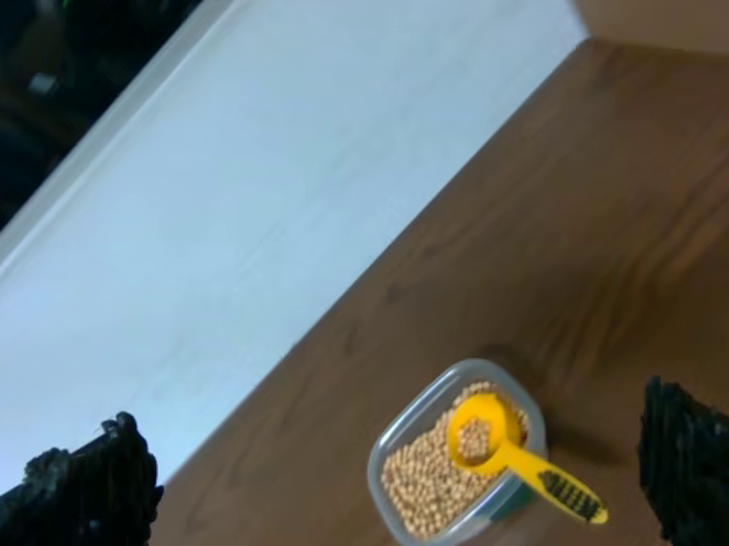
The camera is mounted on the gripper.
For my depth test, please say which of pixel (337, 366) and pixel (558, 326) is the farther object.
pixel (337, 366)

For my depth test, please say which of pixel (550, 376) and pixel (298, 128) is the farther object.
pixel (298, 128)

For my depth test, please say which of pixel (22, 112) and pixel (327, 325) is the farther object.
pixel (327, 325)

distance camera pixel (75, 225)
~0.550m

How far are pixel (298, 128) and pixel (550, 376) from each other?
~0.402m

